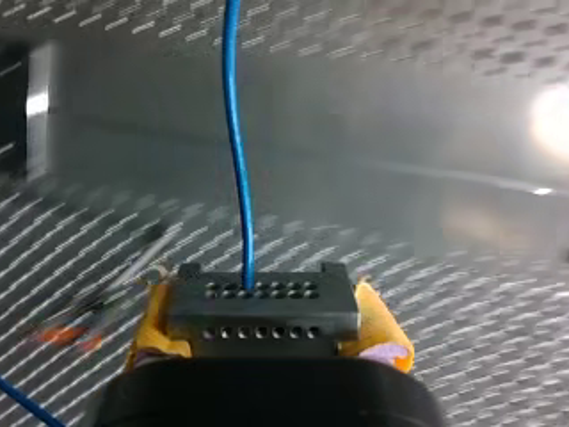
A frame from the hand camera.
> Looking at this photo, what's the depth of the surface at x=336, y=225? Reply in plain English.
Depth: 40.5 centimetres.
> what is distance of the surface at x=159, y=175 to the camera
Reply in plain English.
It's roughly 40.9 centimetres from the lens.
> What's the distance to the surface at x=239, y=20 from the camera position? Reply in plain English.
Maybe 37.3 centimetres.
